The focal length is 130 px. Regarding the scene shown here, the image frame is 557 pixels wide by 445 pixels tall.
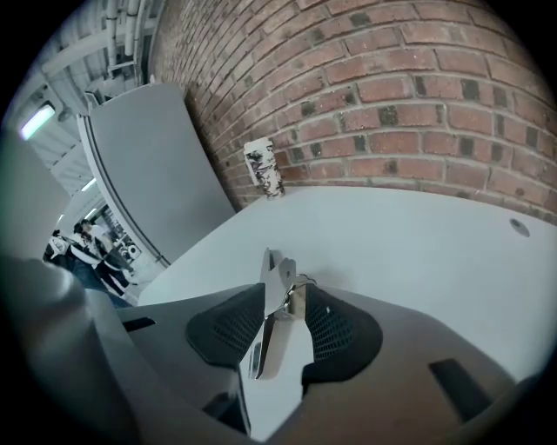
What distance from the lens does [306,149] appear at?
0.352 meters

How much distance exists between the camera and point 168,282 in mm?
229

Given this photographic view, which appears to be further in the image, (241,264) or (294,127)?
(294,127)

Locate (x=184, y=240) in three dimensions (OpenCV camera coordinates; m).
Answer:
(-0.528, 0.100, 0.585)

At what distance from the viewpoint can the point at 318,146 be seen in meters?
0.325

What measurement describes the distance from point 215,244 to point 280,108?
1.372 ft

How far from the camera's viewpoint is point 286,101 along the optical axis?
28.7cm

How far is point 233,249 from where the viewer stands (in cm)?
26.4

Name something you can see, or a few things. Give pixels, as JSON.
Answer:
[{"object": "metal clip", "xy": [277, 301]}]

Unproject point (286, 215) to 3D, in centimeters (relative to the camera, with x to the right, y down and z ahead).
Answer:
(0.4, -1.5, 31.3)

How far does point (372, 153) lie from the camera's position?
253 millimetres

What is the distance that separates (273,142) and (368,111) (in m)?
0.296

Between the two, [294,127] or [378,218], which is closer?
[378,218]

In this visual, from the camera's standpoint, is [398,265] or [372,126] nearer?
[398,265]

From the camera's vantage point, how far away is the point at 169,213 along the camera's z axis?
516mm

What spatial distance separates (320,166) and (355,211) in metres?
0.188

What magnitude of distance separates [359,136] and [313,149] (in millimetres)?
128

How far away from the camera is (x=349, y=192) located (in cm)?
31.0
